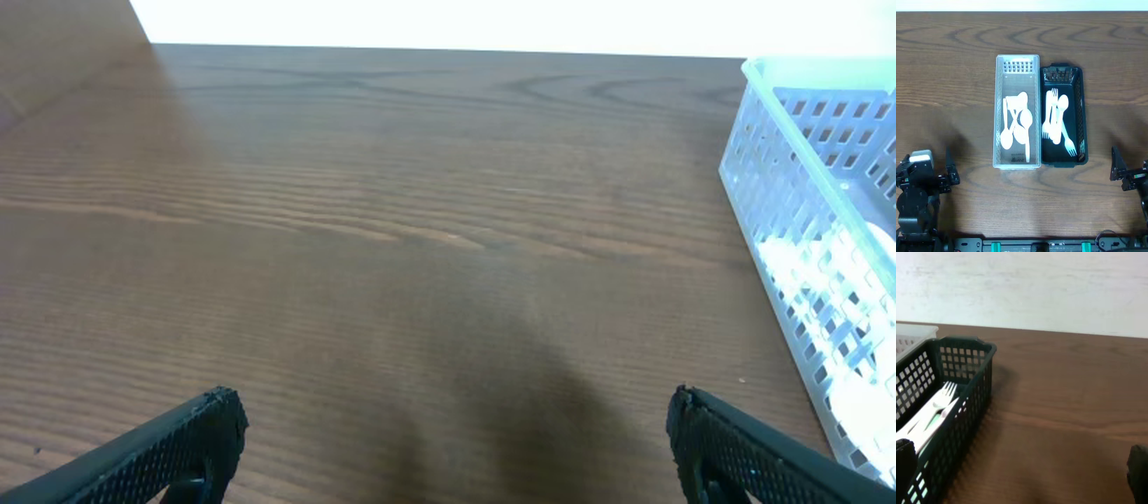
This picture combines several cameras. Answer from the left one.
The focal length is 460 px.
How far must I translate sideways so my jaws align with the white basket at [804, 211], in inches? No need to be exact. right by 7 in
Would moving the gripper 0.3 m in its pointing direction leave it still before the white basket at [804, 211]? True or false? false
